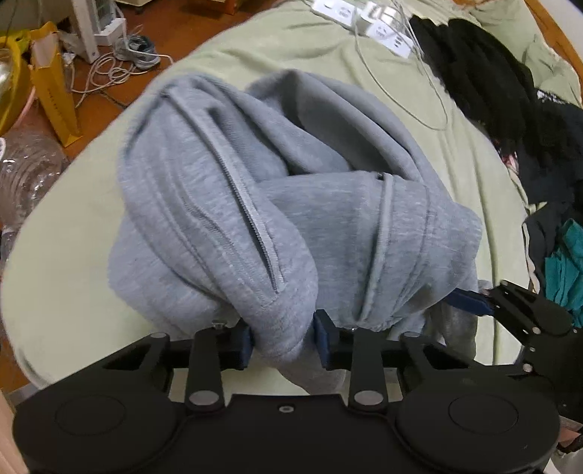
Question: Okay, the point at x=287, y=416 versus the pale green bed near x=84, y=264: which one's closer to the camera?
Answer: point at x=287, y=416

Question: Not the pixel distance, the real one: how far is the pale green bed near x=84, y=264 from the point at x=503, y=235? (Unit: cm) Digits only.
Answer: 71.8

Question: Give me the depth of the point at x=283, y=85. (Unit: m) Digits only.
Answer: 0.269

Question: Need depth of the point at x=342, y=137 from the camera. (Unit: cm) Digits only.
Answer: 26.8

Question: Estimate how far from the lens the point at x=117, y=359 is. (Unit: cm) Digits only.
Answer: 7.0

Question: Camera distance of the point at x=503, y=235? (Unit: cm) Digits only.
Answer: 47.3

